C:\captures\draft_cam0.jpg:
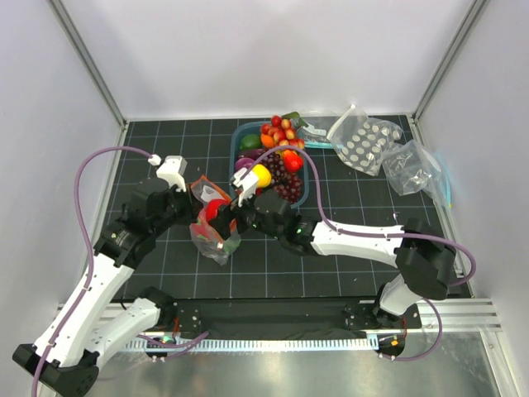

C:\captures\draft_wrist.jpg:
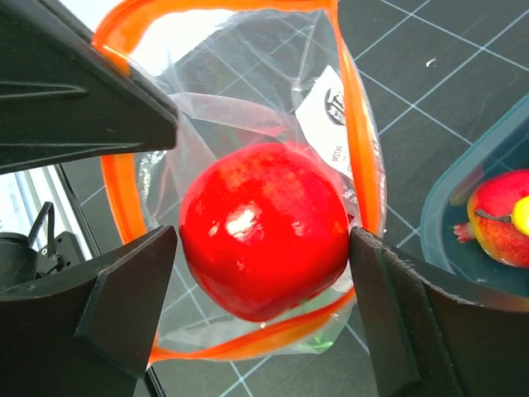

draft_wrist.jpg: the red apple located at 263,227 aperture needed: 7 centimeters.
